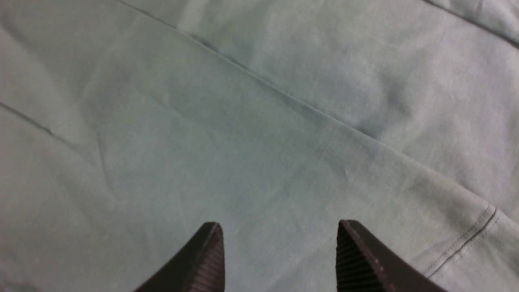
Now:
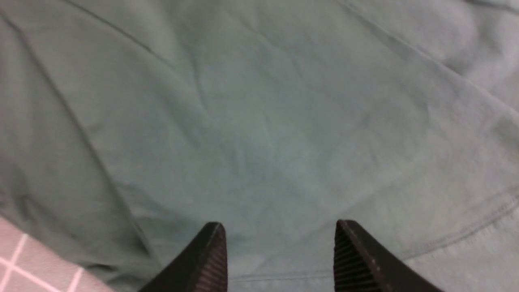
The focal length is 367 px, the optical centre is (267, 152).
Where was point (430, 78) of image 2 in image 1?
[344, 142]
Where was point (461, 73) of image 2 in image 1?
[374, 136]
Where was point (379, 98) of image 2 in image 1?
[297, 165]
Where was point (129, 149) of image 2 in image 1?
[26, 243]
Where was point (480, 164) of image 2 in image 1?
[404, 225]
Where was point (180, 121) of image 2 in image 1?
[85, 205]
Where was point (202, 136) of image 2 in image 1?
[110, 221]
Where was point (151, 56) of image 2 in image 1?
[52, 137]
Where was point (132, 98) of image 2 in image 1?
[30, 184]
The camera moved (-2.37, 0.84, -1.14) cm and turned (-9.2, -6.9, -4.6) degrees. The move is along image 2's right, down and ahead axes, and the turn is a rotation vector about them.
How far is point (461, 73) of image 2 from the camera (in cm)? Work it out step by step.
Same point in image 1: (374, 136)
Lens distortion: small
Without the rotation = (374, 136) rotated by (9.2, 6.9, 4.6) degrees = (430, 85)
Disparity in x = 430 - 461 = -31 px
Pixels from centre = 430 - 267 = 163 px
Depth = (focal length * move right - pixels from centre * move ahead) / disparity = (367 * (-2.37) - 163 * (-1.14)) / (-31) = (-869.79 - (-185.82)) / (-31) = -683.97 / (-31) = 22.1 cm
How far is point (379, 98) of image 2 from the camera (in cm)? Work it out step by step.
Same point in image 1: (297, 165)
Lens distortion: small
Without the rotation = (297, 165) rotated by (9.2, 6.9, 4.6) degrees = (344, 110)
Disparity in x = 344 - 379 = -35 px
Pixels from centre = 344 - 267 = 77 px
Depth = (focal length * move right - pixels from centre * move ahead) / disparity = (367 * (-2.37) - 77 * (-1.14)) / (-35) = (-869.79 - (-87.78)) / (-35) = -782.01 / (-35) = 22.3 cm
